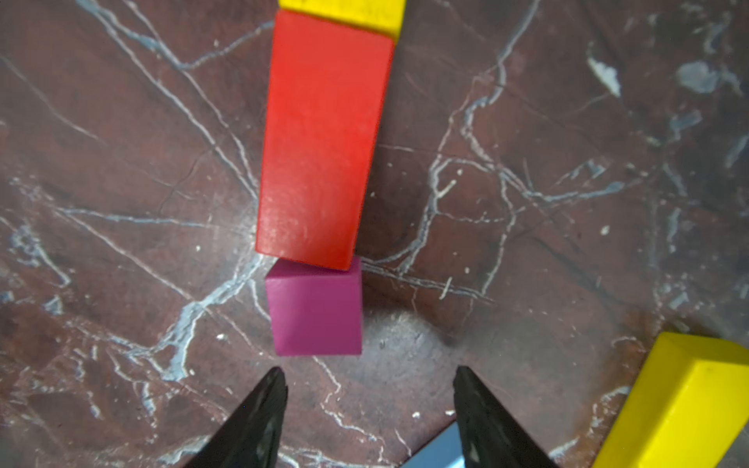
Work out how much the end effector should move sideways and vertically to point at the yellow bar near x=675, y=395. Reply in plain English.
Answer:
0.11 metres to the right and 0.01 metres down should do it.
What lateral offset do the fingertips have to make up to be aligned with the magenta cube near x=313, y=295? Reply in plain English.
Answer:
Roughly 0.02 metres to the left for the magenta cube near x=313, y=295.
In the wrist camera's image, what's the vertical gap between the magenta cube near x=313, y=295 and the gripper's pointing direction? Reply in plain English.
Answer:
A correction of 0.03 metres up.
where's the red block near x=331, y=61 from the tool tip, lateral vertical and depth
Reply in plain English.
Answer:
The fingertips need to go 0.01 metres to the left, 0.09 metres up and 0.01 metres forward.
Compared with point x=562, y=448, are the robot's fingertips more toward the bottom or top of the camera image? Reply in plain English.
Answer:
The robot's fingertips are closer to the top edge than point x=562, y=448.
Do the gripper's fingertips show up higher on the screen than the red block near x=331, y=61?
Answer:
No.
